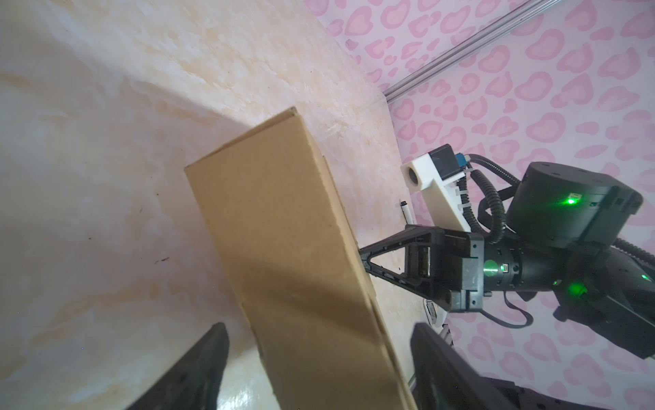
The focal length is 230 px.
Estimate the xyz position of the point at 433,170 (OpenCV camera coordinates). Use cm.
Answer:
(11.5, -3.3, 23.2)

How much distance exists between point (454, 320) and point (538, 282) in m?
0.544

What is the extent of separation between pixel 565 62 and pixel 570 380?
0.710 meters

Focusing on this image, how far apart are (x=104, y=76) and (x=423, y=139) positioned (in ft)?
2.616

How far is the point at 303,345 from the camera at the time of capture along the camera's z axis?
0.096 metres

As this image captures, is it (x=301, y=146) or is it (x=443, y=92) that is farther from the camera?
(x=443, y=92)

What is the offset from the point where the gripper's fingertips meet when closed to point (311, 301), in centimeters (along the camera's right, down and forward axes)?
(-0.2, -1.4, -0.1)

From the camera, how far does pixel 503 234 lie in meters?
0.211

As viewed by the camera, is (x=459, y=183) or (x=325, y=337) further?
(x=459, y=183)

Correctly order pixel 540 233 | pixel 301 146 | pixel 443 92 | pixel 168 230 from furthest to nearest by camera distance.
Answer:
pixel 443 92 > pixel 540 233 > pixel 168 230 > pixel 301 146

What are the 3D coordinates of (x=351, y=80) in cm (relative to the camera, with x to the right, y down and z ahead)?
(8.3, -29.2, 57.8)

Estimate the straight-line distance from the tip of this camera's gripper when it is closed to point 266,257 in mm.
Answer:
37

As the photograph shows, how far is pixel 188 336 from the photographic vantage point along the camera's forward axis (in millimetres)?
168

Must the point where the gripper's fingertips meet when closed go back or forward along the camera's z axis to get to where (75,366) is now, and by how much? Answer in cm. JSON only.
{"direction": "forward", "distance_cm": 3.0}

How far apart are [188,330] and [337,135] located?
14.39 inches

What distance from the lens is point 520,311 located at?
0.585 m

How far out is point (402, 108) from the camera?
2.692 ft

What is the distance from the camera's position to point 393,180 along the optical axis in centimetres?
63.3

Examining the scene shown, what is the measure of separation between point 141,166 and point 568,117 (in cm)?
86.1

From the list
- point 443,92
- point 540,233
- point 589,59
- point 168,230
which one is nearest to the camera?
point 168,230

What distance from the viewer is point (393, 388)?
9.2 cm

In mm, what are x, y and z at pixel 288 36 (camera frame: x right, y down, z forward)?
(-53, -268, 391)

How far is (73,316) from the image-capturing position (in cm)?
12.8

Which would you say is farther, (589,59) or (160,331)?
(589,59)

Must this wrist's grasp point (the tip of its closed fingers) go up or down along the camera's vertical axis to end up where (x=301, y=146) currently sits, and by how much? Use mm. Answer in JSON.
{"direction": "up", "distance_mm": 71}

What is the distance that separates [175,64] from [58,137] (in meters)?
0.115

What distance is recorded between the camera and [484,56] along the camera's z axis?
2.212ft
